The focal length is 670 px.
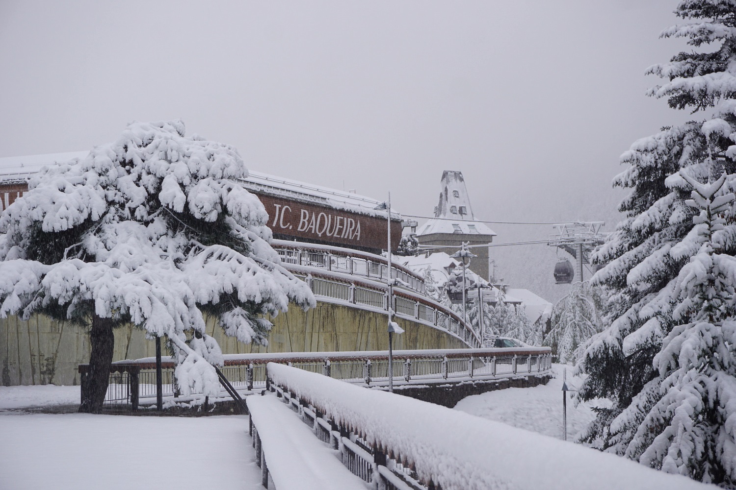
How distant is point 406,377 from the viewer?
1057 inches

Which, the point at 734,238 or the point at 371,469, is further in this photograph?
the point at 734,238

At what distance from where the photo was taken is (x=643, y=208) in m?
14.5

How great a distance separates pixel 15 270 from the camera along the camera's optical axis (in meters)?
14.2

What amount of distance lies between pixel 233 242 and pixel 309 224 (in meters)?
21.3

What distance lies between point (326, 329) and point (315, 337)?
70 centimetres

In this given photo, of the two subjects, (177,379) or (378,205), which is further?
(378,205)

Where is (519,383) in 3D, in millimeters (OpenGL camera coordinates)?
(7547, -6936, -33375)

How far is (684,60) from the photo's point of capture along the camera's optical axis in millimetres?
13969

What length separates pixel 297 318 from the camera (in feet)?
99.2

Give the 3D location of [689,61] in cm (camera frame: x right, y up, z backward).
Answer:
(661, 378, -1378)

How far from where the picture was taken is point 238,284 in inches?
625

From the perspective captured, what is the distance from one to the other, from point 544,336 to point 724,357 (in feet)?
194

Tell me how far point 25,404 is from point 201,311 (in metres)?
6.11

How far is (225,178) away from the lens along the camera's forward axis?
671 inches

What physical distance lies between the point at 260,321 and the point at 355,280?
1465cm

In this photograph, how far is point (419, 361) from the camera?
28.3 meters

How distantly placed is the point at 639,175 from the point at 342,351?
19.4 m

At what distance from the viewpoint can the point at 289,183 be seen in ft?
132

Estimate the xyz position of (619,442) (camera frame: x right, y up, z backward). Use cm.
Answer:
(474, -372, -1261)

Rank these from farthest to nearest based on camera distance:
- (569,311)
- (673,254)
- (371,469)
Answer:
(569,311)
(673,254)
(371,469)

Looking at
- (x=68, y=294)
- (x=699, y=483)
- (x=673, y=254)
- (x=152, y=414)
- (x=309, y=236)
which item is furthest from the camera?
(x=309, y=236)
